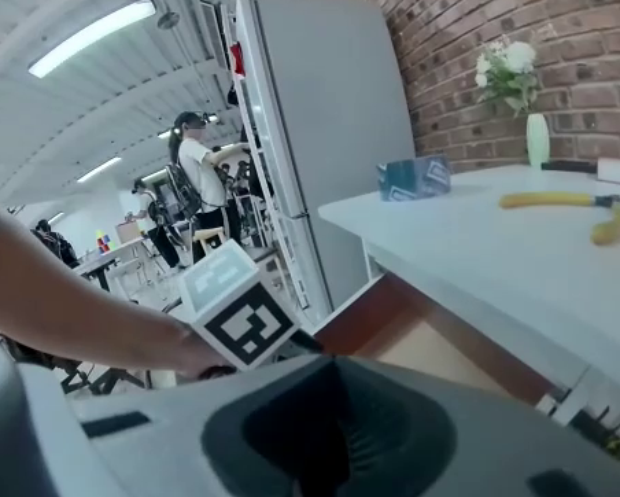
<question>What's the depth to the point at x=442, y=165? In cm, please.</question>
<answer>19.0 cm.</answer>
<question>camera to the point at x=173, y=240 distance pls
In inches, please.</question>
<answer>132.8 in.</answer>
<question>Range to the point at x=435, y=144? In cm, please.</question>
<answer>68.3 cm.</answer>
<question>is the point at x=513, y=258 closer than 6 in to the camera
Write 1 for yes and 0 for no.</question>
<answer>1</answer>
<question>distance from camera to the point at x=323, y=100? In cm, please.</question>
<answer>60.3 cm.</answer>
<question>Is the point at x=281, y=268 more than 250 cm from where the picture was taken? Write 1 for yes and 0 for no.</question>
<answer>0</answer>
